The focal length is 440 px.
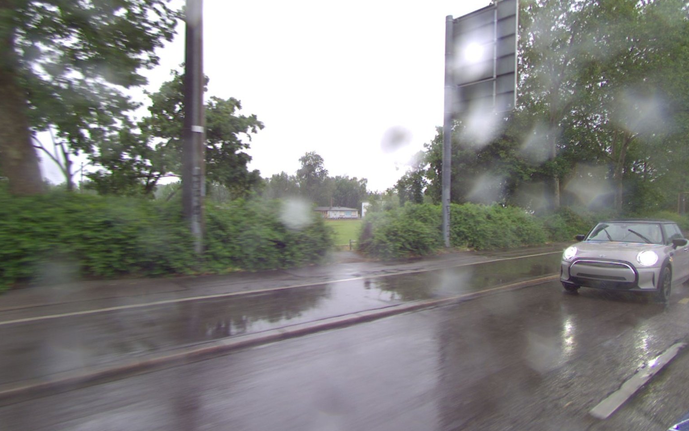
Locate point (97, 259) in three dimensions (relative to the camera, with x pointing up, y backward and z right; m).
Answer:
(-0.72, -7.38, -4.19)

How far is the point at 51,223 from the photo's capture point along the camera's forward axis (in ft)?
23.0

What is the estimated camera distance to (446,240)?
15.4 meters

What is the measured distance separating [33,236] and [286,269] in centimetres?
483

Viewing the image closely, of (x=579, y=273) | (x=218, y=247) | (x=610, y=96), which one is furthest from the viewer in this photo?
(x=610, y=96)

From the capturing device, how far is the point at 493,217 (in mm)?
17021

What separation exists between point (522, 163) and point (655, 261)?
17.2m

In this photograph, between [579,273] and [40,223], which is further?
[579,273]

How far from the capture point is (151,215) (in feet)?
28.2

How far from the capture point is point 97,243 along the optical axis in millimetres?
7364

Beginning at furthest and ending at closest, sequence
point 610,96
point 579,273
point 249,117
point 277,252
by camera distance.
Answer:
1. point 610,96
2. point 249,117
3. point 277,252
4. point 579,273

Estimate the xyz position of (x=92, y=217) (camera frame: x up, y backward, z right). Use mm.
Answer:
(-32, -7552, -4388)

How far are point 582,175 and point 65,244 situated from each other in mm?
28733

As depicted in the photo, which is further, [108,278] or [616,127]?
[616,127]

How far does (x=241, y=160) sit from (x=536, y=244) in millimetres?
12653

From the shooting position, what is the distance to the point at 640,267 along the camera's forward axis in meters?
7.87

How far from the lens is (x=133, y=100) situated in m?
9.03

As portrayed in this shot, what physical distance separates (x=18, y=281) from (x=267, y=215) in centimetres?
516

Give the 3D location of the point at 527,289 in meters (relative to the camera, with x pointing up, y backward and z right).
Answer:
(-1.38, -8.77, 3.54)

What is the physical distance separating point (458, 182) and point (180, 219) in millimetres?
19148

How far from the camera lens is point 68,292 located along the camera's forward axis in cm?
672

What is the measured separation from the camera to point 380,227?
14023 mm

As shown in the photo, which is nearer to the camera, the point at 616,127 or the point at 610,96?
the point at 610,96
